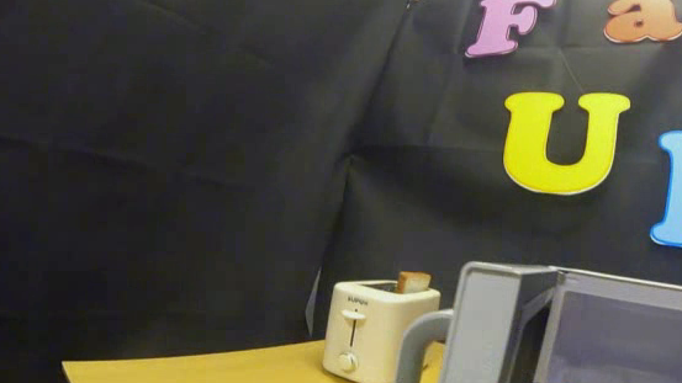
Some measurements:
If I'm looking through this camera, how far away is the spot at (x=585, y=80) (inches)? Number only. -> 32.1
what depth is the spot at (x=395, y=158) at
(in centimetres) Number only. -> 106.8
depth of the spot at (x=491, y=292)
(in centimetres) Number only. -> 14.2
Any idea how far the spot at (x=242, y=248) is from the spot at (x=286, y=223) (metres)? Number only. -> 0.139
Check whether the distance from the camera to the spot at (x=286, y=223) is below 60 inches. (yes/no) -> yes
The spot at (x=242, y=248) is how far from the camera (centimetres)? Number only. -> 93.2
